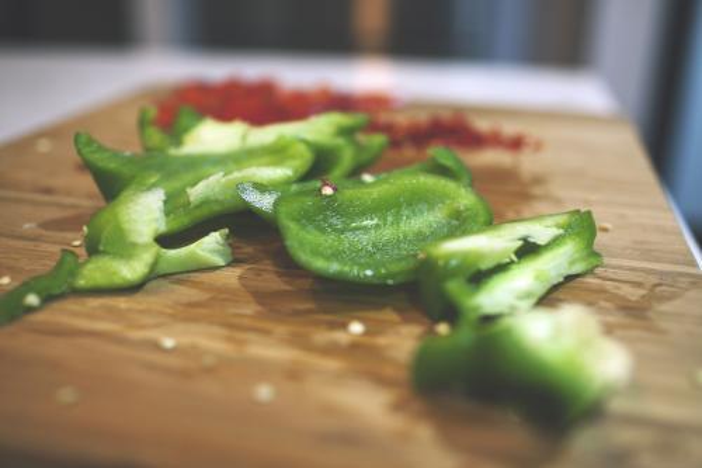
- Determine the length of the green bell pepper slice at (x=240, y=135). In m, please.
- 0.115 metres.
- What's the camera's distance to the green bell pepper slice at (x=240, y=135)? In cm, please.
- 50.8 centimetres.
